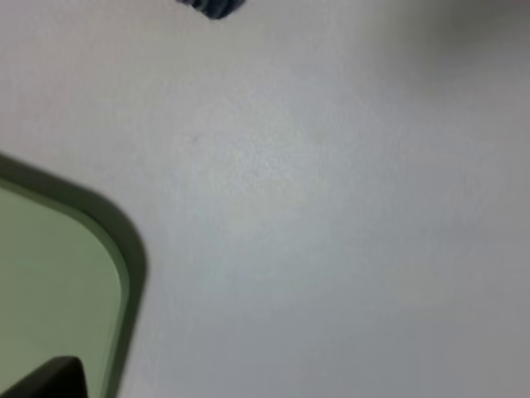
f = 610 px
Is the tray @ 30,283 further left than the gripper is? yes
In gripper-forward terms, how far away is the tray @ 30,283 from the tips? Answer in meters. 0.170 meters
